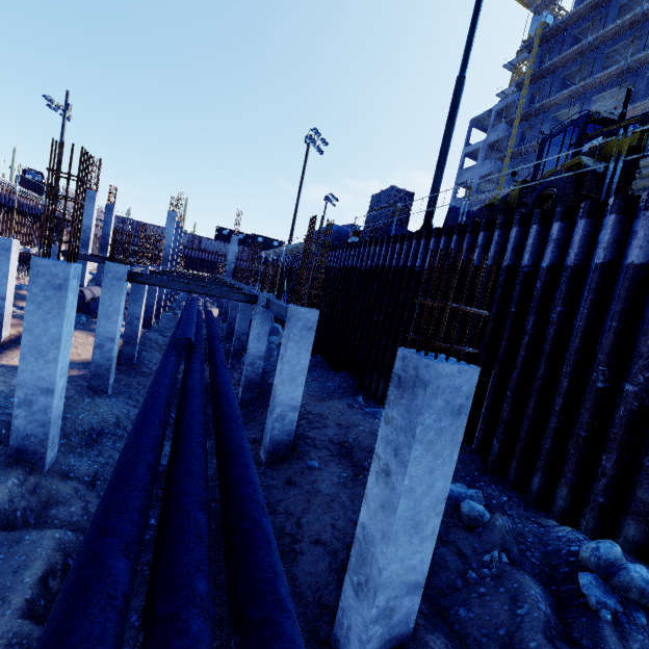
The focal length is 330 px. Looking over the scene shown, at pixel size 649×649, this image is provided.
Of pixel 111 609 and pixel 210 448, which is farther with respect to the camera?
pixel 210 448

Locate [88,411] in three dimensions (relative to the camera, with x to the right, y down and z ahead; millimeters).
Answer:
(-6930, 2561, 9775)

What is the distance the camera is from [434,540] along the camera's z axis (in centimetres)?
357

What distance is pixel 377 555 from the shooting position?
350 centimetres

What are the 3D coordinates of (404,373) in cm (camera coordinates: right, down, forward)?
(86, 53, 358)

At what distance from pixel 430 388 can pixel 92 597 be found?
3.76 meters

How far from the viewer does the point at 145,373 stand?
14.9 m

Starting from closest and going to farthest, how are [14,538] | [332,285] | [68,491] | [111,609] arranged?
[111,609], [14,538], [68,491], [332,285]

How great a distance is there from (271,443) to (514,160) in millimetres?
42892

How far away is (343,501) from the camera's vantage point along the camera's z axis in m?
6.39

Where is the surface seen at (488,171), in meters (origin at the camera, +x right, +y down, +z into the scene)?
(20.11, -18.79, 40.99)

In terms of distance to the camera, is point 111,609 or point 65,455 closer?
point 111,609

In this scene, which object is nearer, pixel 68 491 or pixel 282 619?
pixel 282 619

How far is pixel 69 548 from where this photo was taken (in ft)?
17.7

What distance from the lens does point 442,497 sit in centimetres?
351

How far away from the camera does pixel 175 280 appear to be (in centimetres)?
1165

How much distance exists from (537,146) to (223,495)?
42651mm

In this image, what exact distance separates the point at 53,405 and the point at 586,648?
349 inches

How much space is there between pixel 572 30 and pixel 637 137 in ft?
130

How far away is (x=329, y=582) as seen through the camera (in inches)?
194

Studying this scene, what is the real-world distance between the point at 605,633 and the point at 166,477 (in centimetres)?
604

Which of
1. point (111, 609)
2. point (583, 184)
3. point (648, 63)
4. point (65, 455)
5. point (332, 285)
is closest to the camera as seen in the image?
point (111, 609)

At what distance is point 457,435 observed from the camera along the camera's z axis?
3.45 metres
